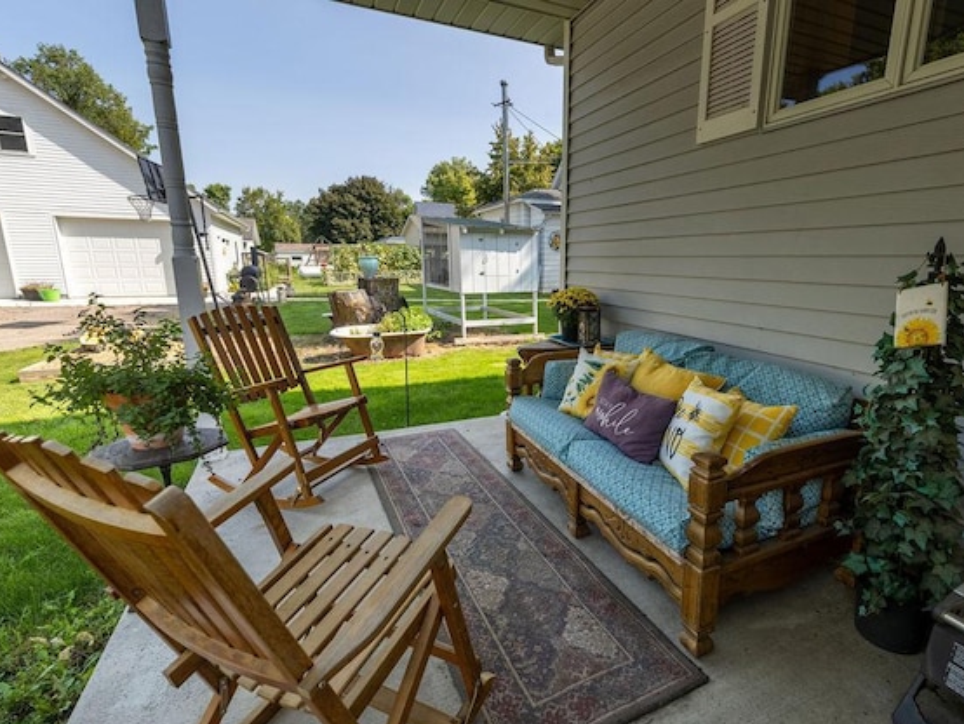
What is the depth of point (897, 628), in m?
1.689
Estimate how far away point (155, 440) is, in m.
2.043
